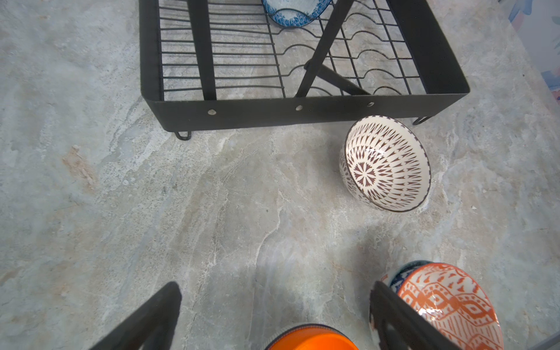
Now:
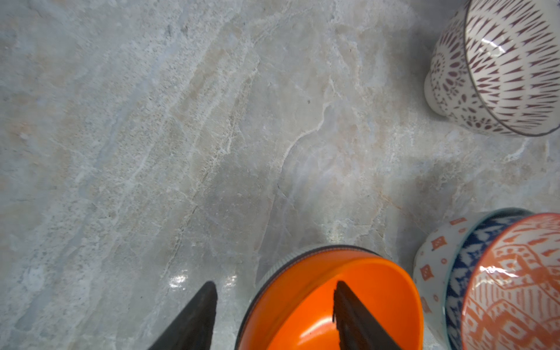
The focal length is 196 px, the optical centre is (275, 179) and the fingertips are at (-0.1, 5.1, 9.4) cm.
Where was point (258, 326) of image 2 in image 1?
out of view
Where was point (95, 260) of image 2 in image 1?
out of view
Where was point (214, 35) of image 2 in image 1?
[195, 184]
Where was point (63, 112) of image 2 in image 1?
[93, 267]
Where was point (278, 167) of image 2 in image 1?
[253, 265]
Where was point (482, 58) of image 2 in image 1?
[375, 154]
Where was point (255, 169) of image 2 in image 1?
[236, 271]
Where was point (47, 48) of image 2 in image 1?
[81, 225]
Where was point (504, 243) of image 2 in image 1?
[425, 284]
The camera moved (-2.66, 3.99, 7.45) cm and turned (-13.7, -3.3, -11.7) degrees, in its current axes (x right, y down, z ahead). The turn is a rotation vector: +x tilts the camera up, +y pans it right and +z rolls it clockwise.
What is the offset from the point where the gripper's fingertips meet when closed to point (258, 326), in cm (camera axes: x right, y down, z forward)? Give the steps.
Same point in image 1: out of view, so can't triangulate
Depth by eye ≈ 8.9 cm
Right of the camera ≈ -0.8 cm
Down from the camera ≈ 6.2 cm
From the fingertips = (right, down, depth) - fingertips = (-0.8, 6.2, 8.9) - (-0.1, 5.1, 9.4) = (-0.7, 1.1, -0.5) cm
Between the fingers? yes
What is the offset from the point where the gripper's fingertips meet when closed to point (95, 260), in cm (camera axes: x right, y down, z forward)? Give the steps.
Same point in image 1: out of view, so can't triangulate
Depth by eye ≈ 14.0 cm
Right of the camera ≈ -12.9 cm
Down from the camera ≈ 5.5 cm
From the fingertips = (right, down, depth) - fingertips = (-12.9, 5.5, 14.0) - (-0.1, 5.1, 9.4) = (-12.8, 0.4, 4.6) cm
Between the fingers? no
